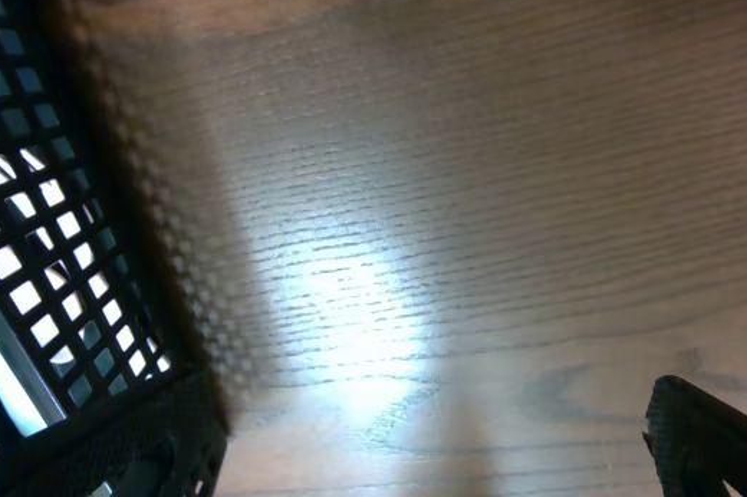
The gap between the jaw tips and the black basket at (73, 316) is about 13.9 centimeters.
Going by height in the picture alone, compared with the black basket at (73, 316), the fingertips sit lower.
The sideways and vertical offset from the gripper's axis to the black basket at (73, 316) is 12.2 centimeters left and 2.1 centimeters down.
